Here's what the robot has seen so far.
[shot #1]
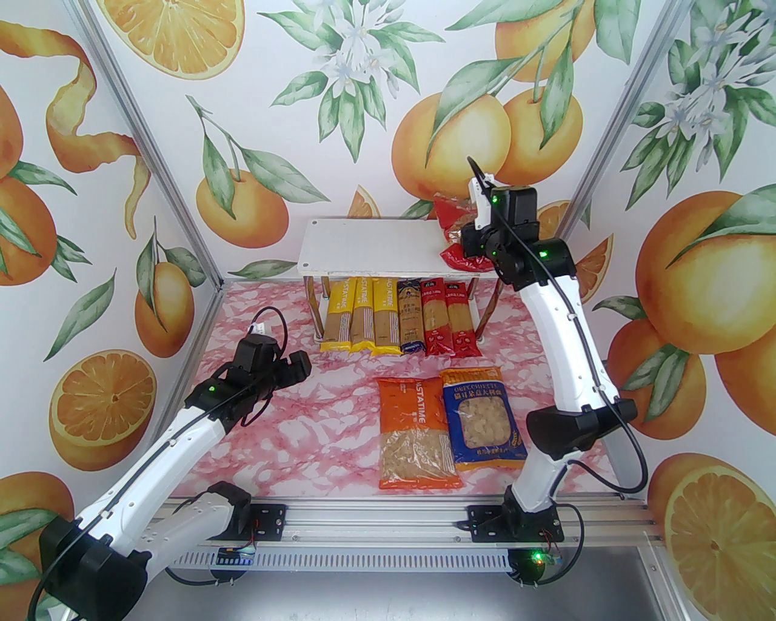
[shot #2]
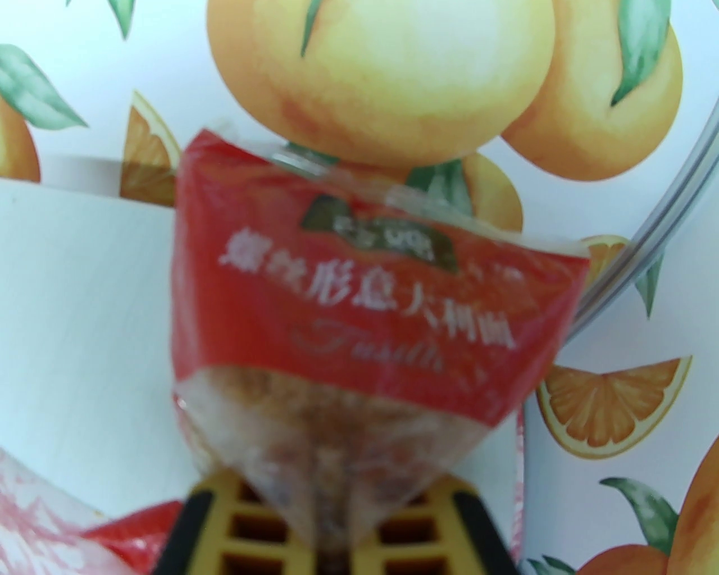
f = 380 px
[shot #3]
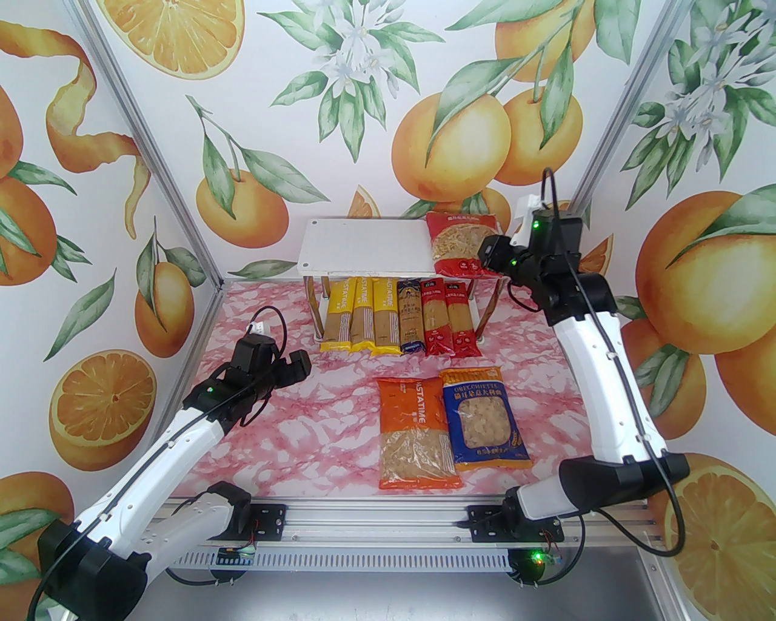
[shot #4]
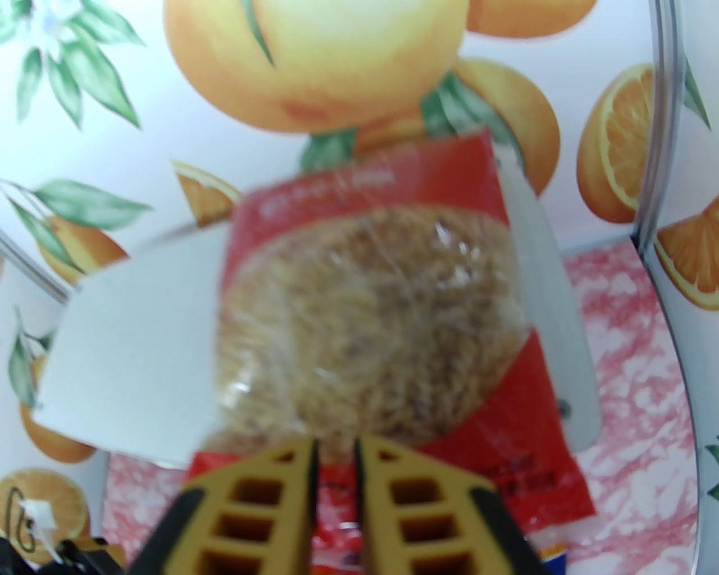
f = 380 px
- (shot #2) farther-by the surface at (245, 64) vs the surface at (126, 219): 7.6 cm.
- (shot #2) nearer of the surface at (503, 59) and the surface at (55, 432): The surface at (55, 432).
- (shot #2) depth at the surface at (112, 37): 27.6 cm.
